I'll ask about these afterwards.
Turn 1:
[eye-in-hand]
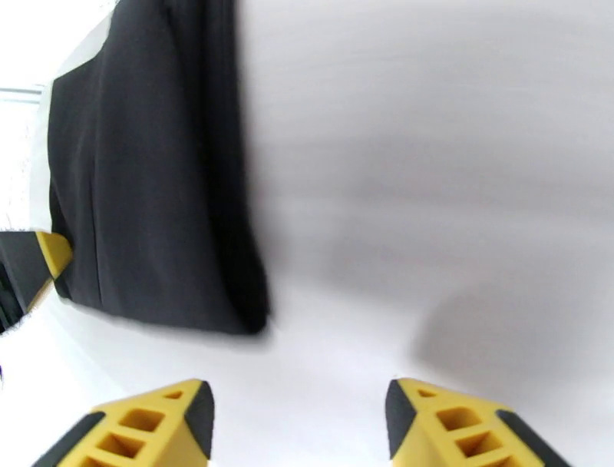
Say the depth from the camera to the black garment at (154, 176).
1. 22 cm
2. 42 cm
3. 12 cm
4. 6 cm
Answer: 3
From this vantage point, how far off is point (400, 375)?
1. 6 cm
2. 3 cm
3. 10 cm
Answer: 3
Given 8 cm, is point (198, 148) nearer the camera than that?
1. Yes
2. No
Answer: 2
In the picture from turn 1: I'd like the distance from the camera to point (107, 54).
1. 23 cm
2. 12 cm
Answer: 2
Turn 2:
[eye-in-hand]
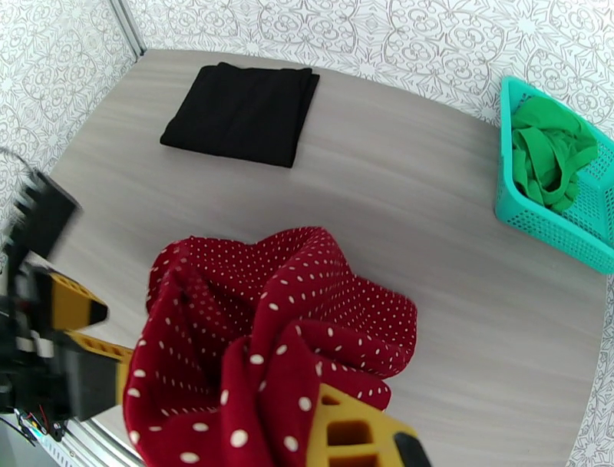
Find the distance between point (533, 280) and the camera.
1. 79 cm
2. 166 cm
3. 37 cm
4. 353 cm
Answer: 3
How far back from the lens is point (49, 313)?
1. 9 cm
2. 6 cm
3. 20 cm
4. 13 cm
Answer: 3
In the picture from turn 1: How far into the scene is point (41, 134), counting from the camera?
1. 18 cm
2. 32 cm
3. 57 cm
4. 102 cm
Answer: 2
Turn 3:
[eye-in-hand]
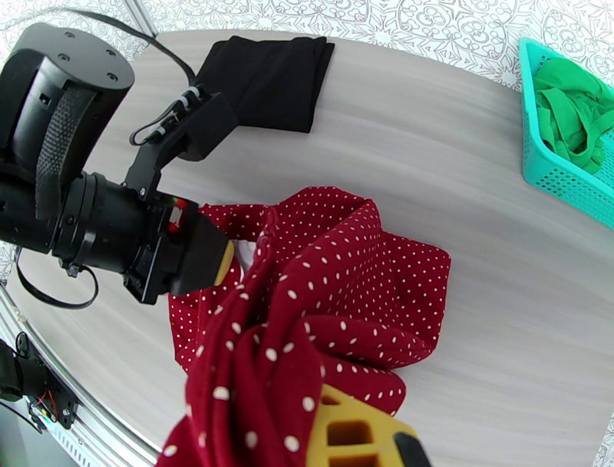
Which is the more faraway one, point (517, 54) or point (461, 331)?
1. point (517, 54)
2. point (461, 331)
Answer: 1
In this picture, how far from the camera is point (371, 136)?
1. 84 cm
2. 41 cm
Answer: 2
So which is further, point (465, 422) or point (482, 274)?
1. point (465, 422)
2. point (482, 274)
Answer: 2
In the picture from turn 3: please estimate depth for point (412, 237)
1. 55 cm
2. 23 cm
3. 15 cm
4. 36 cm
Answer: 4
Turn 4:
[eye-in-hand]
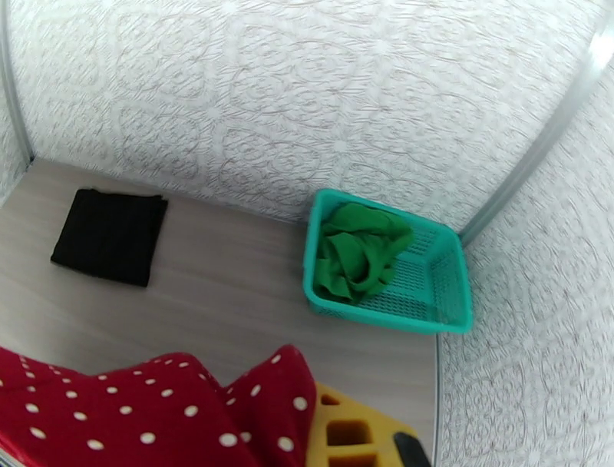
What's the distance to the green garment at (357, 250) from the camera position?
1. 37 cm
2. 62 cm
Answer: 2
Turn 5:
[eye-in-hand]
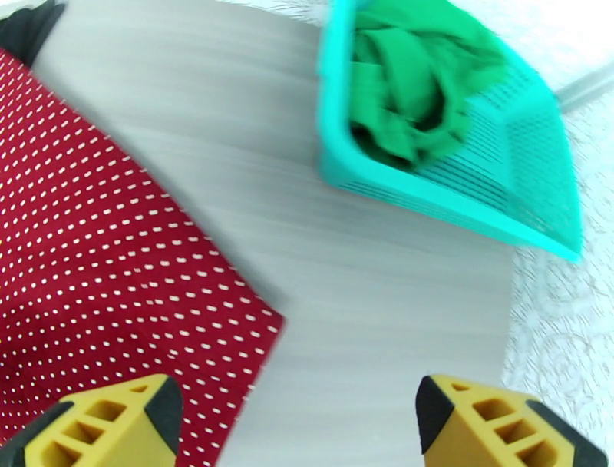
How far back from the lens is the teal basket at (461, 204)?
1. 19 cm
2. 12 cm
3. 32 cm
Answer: 1
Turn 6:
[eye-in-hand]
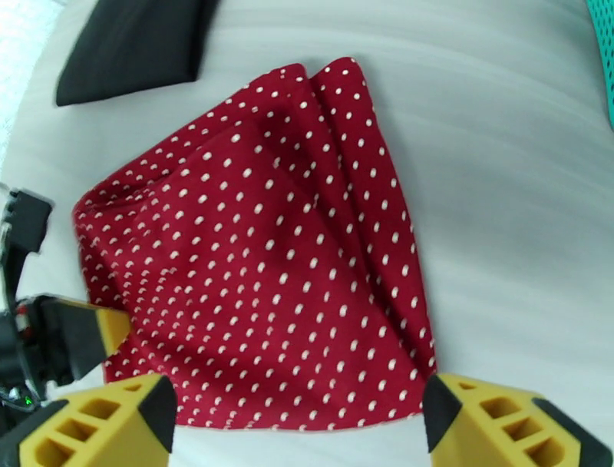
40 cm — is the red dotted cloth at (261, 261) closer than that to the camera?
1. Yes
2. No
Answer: 1
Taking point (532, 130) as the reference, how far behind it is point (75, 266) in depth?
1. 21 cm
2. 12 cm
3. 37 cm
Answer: 2
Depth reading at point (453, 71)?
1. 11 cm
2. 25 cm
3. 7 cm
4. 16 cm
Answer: 4
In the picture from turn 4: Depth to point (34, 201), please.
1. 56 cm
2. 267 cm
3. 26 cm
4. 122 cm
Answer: 1
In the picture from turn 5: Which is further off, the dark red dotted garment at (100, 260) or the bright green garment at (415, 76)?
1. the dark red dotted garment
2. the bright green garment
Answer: 2
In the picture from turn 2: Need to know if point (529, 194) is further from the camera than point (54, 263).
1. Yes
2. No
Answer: 2
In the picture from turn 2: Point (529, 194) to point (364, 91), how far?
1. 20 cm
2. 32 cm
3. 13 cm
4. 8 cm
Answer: 2
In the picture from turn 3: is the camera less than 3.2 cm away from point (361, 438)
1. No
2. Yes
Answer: 1
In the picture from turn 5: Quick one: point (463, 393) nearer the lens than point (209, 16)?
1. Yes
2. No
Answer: 1
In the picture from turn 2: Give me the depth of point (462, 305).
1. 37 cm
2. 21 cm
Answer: 1
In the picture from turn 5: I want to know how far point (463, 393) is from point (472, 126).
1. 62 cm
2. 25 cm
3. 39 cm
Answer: 3
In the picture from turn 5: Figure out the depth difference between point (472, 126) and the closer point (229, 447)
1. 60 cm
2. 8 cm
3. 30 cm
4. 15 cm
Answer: 4
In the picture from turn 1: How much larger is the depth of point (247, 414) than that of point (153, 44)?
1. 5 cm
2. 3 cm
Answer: 2
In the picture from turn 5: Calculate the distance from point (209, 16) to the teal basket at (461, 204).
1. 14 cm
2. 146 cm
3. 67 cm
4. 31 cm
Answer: 4
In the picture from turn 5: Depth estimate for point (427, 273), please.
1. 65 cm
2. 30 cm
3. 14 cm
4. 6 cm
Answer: 2
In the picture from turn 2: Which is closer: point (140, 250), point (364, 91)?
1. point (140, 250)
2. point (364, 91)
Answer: 1
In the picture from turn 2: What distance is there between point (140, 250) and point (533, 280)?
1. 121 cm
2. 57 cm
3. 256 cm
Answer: 2
